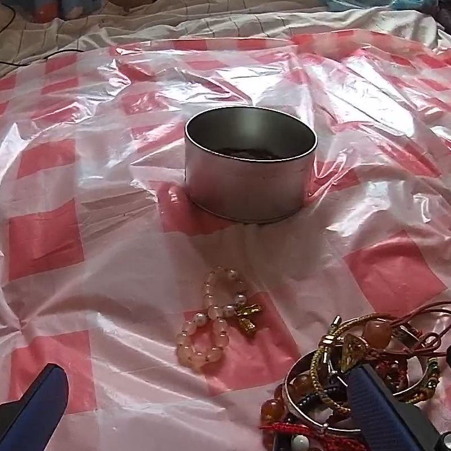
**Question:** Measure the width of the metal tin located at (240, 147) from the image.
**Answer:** That'd be about 8.9 cm.

